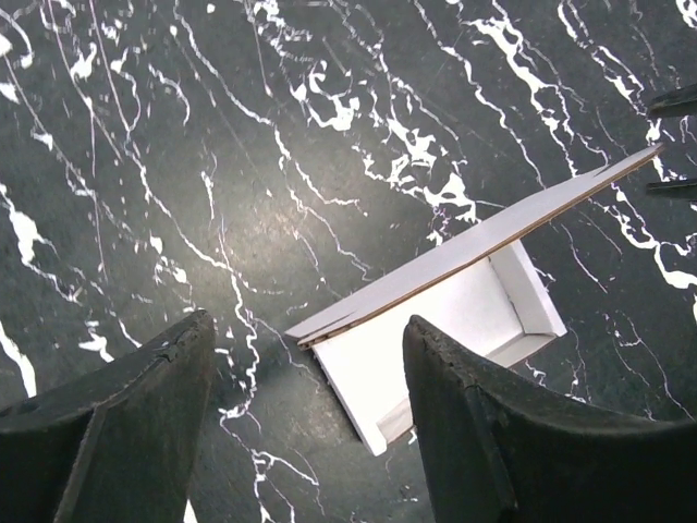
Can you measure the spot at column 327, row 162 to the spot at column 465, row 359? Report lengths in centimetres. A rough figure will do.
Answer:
It's about 20 cm.
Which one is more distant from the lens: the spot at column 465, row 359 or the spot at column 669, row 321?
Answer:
The spot at column 669, row 321, by depth.
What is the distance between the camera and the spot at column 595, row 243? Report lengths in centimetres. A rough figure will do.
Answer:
The spot at column 595, row 243 sits about 32 cm away.
